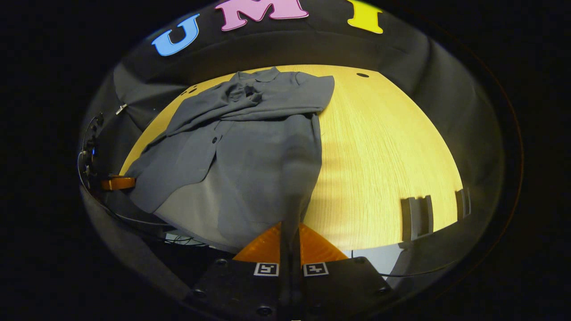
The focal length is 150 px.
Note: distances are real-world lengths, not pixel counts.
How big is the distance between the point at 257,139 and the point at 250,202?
0.12 m

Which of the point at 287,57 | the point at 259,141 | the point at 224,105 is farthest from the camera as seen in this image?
the point at 287,57

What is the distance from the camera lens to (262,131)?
0.24 meters

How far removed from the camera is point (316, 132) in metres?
0.23

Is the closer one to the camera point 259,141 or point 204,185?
point 204,185

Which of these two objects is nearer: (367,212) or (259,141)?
(367,212)

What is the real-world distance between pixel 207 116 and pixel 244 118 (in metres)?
0.10

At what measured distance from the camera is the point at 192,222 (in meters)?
0.16

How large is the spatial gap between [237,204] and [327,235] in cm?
12.2

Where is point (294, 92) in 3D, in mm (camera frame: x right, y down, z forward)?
(18, -192, 301)

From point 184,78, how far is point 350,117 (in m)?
0.92

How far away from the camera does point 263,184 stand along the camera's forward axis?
185mm

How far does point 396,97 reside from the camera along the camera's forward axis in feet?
1.03

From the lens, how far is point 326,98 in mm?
286

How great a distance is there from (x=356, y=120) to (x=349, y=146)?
0.09 metres

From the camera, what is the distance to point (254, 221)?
15.6cm

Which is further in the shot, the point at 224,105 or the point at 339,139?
the point at 224,105

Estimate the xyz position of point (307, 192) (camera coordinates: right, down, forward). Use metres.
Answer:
(0.026, 0.040, 0.173)

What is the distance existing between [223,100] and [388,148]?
374 mm

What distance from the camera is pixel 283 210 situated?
158mm

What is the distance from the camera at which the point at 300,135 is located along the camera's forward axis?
21.8 centimetres

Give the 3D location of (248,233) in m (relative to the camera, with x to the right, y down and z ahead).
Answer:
(-0.046, 0.094, 0.148)

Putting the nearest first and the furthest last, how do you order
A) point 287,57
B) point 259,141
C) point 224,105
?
point 259,141, point 224,105, point 287,57
